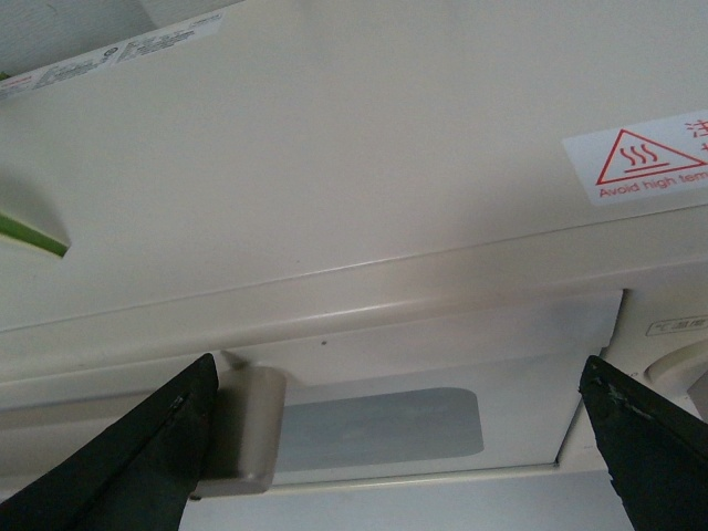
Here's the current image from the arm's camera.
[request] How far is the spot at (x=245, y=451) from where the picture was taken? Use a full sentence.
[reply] The range from the camera to the spot at (x=245, y=451) is 9.5 cm.
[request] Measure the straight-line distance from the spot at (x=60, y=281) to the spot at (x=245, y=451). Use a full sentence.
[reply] The spot at (x=60, y=281) and the spot at (x=245, y=451) are 7.5 cm apart.
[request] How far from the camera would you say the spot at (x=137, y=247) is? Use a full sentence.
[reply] Looking through the camera, the spot at (x=137, y=247) is about 12.3 cm away.
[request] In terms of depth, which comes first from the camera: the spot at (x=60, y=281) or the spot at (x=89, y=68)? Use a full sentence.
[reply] Looking at the spot at (x=60, y=281) and the spot at (x=89, y=68), the camera sits closer to the spot at (x=60, y=281).
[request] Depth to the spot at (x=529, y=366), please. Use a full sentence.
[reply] From the lens, the spot at (x=529, y=366) is about 11.6 cm away.
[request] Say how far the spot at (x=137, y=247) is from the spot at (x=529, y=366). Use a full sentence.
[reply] The estimated distance from the spot at (x=529, y=366) to the spot at (x=137, y=247) is 11.2 cm.
